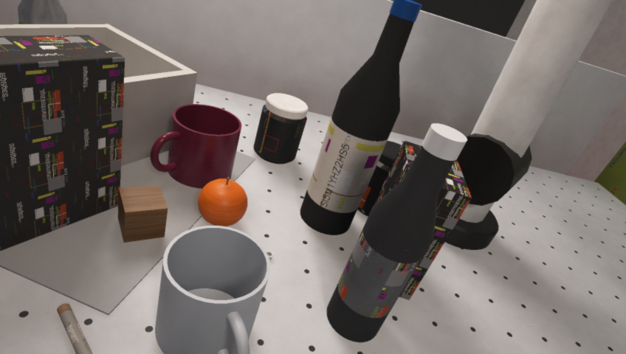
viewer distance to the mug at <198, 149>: 50.1 centimeters
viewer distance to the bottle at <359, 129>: 45.2 centimeters
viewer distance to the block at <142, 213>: 40.8 centimeters
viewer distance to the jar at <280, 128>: 61.1 centimeters
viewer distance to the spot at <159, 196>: 43.2 centimeters
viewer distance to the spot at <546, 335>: 48.8 centimeters
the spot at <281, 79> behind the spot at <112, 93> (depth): 58.9 centimeters
